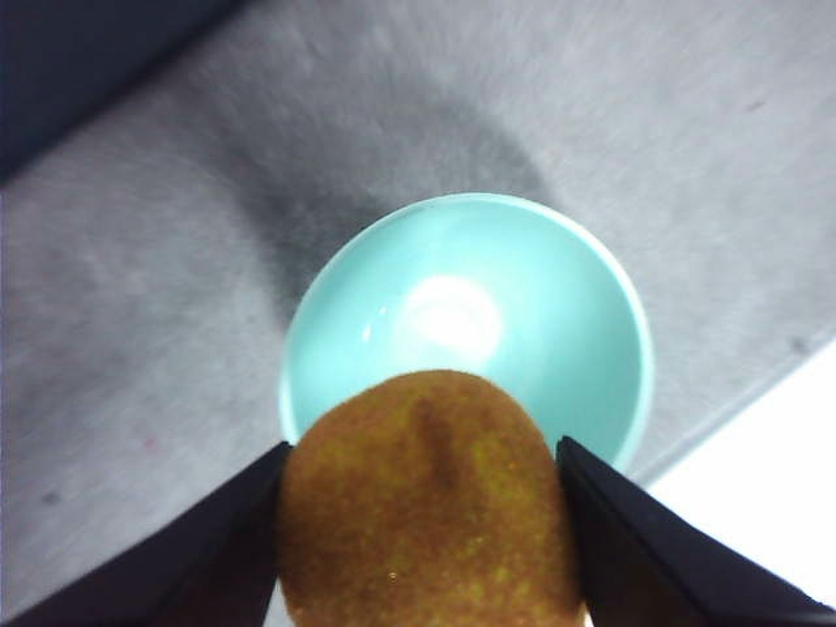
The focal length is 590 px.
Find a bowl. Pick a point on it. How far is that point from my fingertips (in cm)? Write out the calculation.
Where the fingertips would meet: at (432, 456), depth ≈ 12.3 cm
Bowl: at (456, 315), depth ≈ 23.9 cm
Ahead = object depth − fingertip depth = 23.9 − 12.3 = 11.6 cm
Right of the fingertips ≈ 1.0 cm
Down from the fingertips ≈ -2.9 cm
Straight-line distance = √(ahead² + right² + down²) = √(11.6² + 1.0² + (-2.9)²) = 12.0 cm
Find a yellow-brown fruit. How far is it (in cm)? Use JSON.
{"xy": [426, 503], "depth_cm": 9.2}
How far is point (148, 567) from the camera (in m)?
0.08
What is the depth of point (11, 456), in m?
0.23
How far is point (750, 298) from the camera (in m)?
0.26
